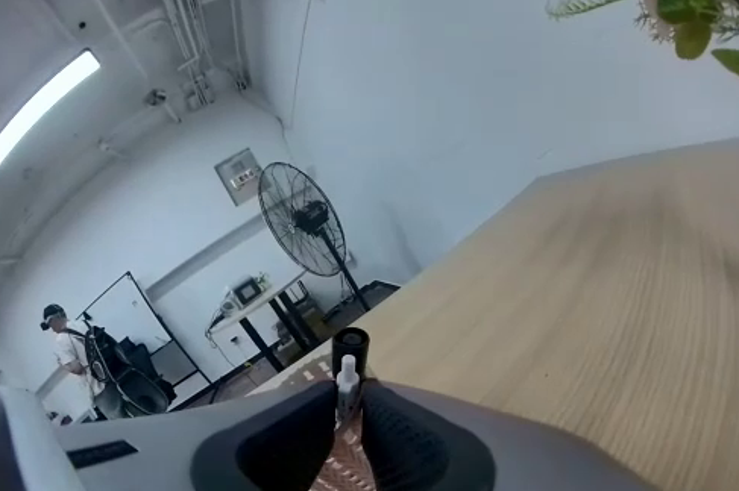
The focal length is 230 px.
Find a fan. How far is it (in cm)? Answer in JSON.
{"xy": [302, 218], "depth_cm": 139.1}
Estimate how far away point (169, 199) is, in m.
2.216
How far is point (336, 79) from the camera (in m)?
1.190
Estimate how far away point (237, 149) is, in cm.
239.8
